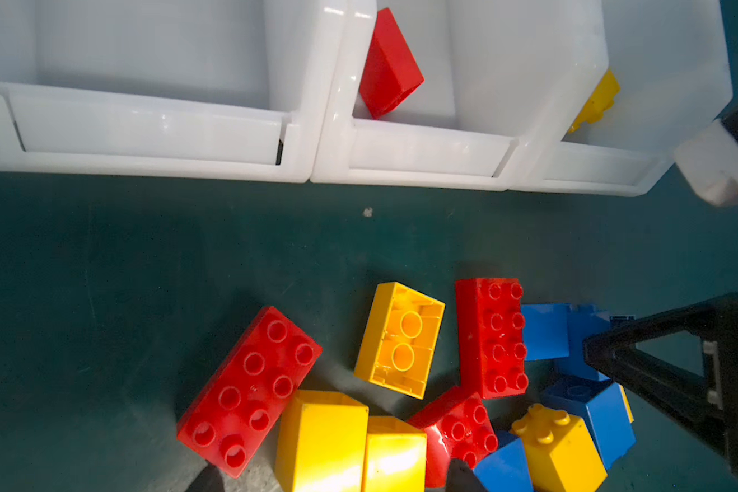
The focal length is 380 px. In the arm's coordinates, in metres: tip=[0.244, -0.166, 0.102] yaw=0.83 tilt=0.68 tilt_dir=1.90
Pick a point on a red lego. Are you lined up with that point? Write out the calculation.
Red lego: at (228, 420)
Spot straight below the gripper: (266, 395)
Error right in the picture: about -0.016 m
Error up in the picture: about -0.009 m
Picture right, in the arm's axes = (cos(yaw), sin(yaw)) = (cos(0.83), sin(0.83)) = (0.675, 0.738)
Picture up, in the arm's axes = (-sin(yaw), cos(yaw)) = (-0.738, 0.675)
Move = error right * picture right + error up * picture up = -0.016 * (0.675, 0.738) + (-0.009) * (-0.738, 0.675) = (-0.004, -0.018) m
Goal = tip + move = (0.244, -0.166) + (-0.004, -0.018) = (0.240, -0.184) m
Length of the move = sqrt((-0.004)^2 + (-0.018)^2) = 0.018 m
Lined up (within 0.02 m)? 0.018 < 0.02, so yes
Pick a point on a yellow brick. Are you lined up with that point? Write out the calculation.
Yellow brick: at (400, 336)
Spot straight below the gripper: (266, 395)
Error right in the picture: about 0.067 m
Error up in the picture: about 0.020 m
Picture right, in the arm's axes = (cos(yaw), sin(yaw)) = (cos(0.83), sin(0.83)) = (0.675, 0.738)
Picture up, in the arm's axes = (-sin(yaw), cos(yaw)) = (-0.738, 0.675)
Move = error right * picture right + error up * picture up = 0.067 * (0.675, 0.738) + 0.020 * (-0.738, 0.675) = (0.030, 0.063) m
Goal = tip + move = (0.244, -0.166) + (0.030, 0.063) = (0.274, -0.103) m
Length of the move = sqrt(0.030^2 + 0.063^2) = 0.070 m
Lined up (within 0.02 m)? 0.070 >= 0.02, so no
